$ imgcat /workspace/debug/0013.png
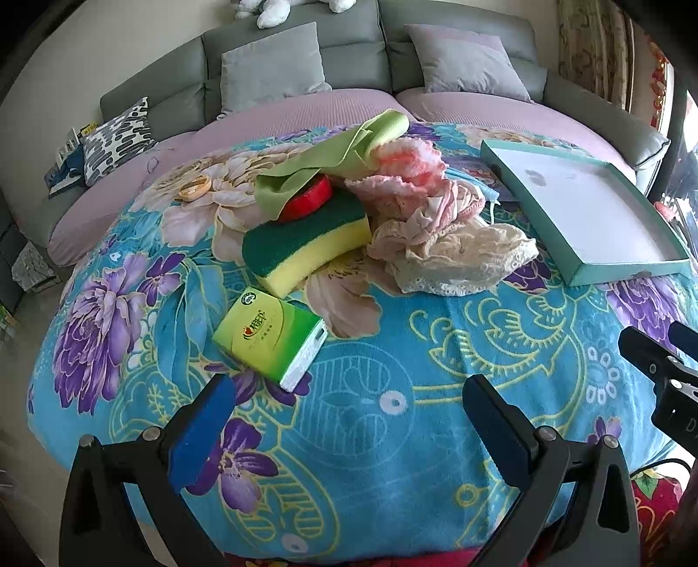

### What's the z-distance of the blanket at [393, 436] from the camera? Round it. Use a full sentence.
From where the picture was taken, the blanket at [393, 436] is about 13cm away.

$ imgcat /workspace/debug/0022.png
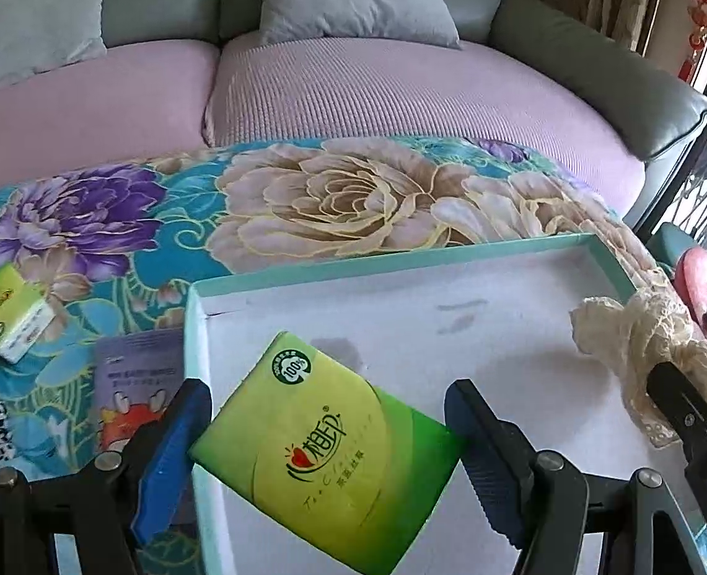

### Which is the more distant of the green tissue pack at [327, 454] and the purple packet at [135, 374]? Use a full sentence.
Comparing how far the green tissue pack at [327, 454] and the purple packet at [135, 374] are from the camera, the farther is the purple packet.

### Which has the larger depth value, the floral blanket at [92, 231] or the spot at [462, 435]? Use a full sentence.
Of the two, the floral blanket at [92, 231] and the spot at [462, 435], the farther is the floral blanket at [92, 231].

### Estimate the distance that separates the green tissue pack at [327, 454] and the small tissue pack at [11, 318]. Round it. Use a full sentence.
Measured point to point, the green tissue pack at [327, 454] and the small tissue pack at [11, 318] are 22cm apart.

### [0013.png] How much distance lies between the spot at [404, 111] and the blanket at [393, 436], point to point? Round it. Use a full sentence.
The straight-line distance between the spot at [404, 111] and the blanket at [393, 436] is 69cm.

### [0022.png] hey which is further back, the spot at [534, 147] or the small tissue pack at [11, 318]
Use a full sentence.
Between the spot at [534, 147] and the small tissue pack at [11, 318], the more distant from the lens is the spot at [534, 147].

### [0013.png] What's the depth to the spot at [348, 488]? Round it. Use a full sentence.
Looking through the camera, the spot at [348, 488] is about 11cm away.

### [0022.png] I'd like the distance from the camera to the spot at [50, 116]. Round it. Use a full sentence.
Looking through the camera, the spot at [50, 116] is about 36cm away.

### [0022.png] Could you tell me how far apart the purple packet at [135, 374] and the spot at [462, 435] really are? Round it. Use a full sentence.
The 3D distance between the purple packet at [135, 374] and the spot at [462, 435] comes to 16cm.

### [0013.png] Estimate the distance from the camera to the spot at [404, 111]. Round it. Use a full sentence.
The camera sees the spot at [404, 111] at a depth of 53cm.

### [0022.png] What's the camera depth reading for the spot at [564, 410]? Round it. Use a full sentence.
Relative to the camera, the spot at [564, 410] sits at a depth of 19cm.

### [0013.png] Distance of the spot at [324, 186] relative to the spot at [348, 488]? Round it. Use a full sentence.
Measured in 3D, the distance from the spot at [348, 488] to the spot at [324, 186] is 20cm.

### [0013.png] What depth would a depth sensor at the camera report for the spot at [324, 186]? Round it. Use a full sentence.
The camera sees the spot at [324, 186] at a depth of 19cm.

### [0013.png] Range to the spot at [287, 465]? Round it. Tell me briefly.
Measured from the camera, the spot at [287, 465] is 12cm away.

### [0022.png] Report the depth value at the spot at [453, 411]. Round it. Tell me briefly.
The spot at [453, 411] appears at a camera distance of 11cm.

